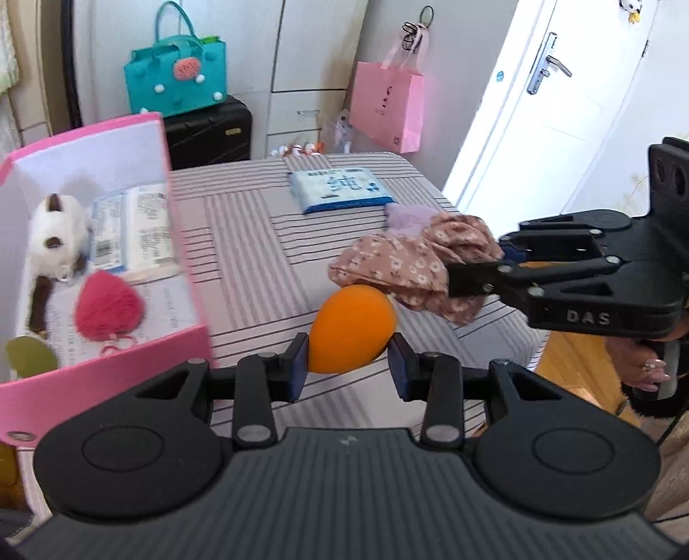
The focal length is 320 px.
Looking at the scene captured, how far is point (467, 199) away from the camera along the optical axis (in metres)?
1.025

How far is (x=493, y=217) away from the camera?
3.837ft

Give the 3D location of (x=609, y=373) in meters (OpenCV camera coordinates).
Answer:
(1.275, 0.524, 1.102)

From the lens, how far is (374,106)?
1.009 m

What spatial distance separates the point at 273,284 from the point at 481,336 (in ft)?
0.722

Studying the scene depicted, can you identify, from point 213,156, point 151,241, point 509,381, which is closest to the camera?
point 509,381

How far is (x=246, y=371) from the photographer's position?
92mm

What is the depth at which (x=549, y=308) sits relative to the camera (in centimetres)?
12.2

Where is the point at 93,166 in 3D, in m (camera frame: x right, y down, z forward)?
(-0.292, -0.115, 0.272)

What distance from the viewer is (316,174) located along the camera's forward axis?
42.6cm

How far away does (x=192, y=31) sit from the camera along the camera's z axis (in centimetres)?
71.8

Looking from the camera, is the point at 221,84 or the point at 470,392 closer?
the point at 470,392

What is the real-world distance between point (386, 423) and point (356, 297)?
141mm

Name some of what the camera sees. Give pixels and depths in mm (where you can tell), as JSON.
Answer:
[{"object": "striped tabletop", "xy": [241, 224], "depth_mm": 348}, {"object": "red pompom", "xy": [108, 306], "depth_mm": 201}, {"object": "orange sponge", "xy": [351, 330], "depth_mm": 140}, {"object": "toy cat", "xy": [54, 235]}, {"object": "pink box", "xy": [103, 384], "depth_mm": 122}]

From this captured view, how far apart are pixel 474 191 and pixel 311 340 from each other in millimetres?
1012

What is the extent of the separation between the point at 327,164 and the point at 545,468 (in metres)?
0.482

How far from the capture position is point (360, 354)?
141mm

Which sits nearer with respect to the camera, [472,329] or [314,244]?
[472,329]
